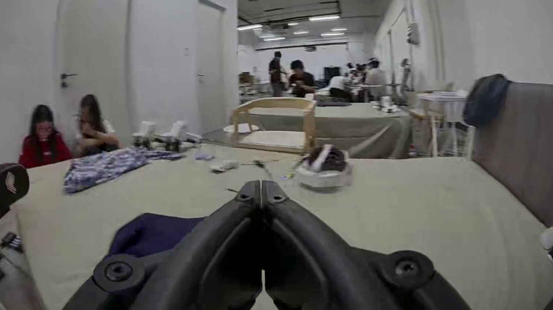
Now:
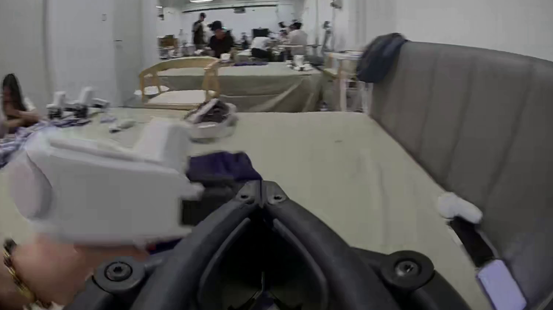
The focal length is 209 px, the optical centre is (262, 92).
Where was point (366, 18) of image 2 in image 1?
[444, 54]
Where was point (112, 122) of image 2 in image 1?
[211, 161]
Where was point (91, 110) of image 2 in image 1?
[183, 145]
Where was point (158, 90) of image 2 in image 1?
[249, 129]
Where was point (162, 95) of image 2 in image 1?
[254, 135]
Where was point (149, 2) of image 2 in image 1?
[229, 39]
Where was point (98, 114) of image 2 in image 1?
[190, 149]
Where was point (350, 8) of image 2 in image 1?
[428, 44]
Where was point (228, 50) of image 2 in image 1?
[308, 90]
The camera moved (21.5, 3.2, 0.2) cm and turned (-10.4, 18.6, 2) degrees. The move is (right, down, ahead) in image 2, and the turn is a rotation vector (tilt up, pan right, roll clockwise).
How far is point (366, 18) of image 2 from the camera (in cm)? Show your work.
In image 1: (444, 54)
Lens distortion: too large to triangulate
Depth ≈ 329.0 cm
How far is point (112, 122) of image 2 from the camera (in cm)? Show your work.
In image 1: (211, 161)
Lens distortion: too large to triangulate
Depth ≈ 92.1 cm
